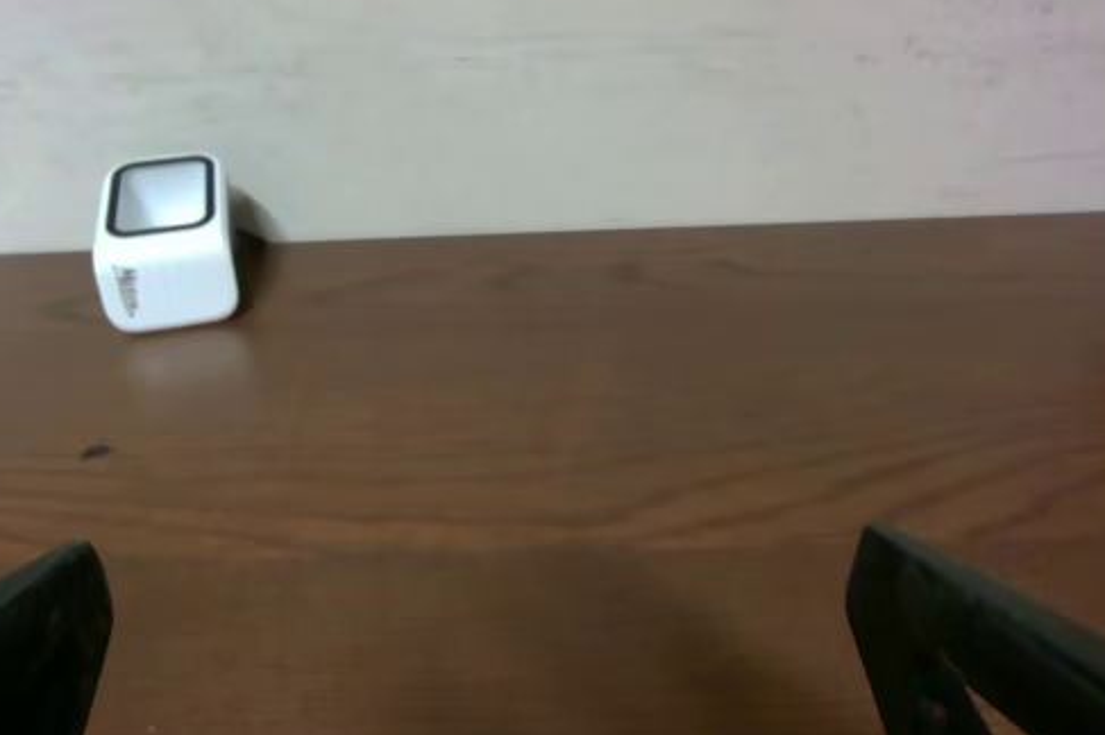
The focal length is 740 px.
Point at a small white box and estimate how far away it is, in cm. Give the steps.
Location: (162, 237)
Edge pixels: (94, 251), (231, 235)
Span in the image = sqrt((231 - 94)^2 + (251 - 235)^2) = 138 px
Physical span: about 8.6 cm
Distance from the camera = focal length * physical span / span in the image = 740 * 8.6 / 138 = 46.1 cm
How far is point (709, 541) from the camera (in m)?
0.315
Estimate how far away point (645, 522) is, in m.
0.326
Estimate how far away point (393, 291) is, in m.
0.531
